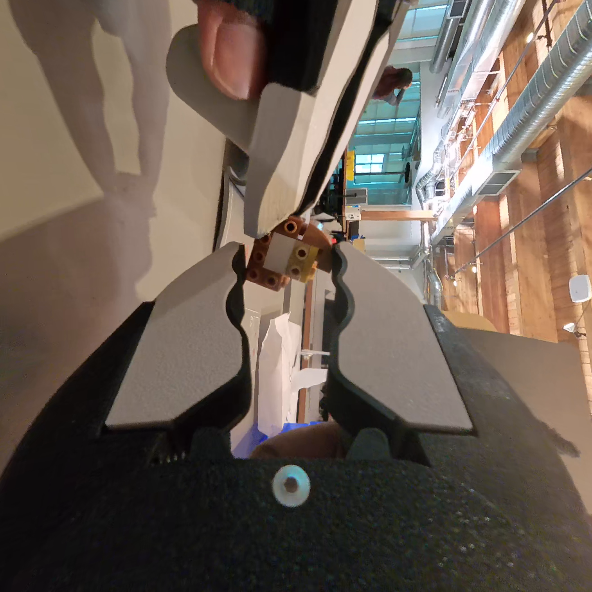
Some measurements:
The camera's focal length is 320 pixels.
### camera-to-pixel (510, 196) minus camera-to-pixel (179, 144)? Give it in mm. Tell me briefly.
Looks like 4253 mm.

### Next, the distance between pixel (140, 354) and pixel (573, 105). Give it in mm. Tell me briefly.
That's roughly 4814 mm.

### quick q: pixel (573, 105) under 2000 mm from the cam? (Y/N)
N

### If you stretched a string from pixel (104, 189) straight to pixel (384, 273), how long would it be? Give it in mm. Tell me briefly.
Approximately 117 mm.

### Please report the distance between the lens and pixel (210, 394). Give it in mm. Tell me briefly.
Approximately 69 mm.

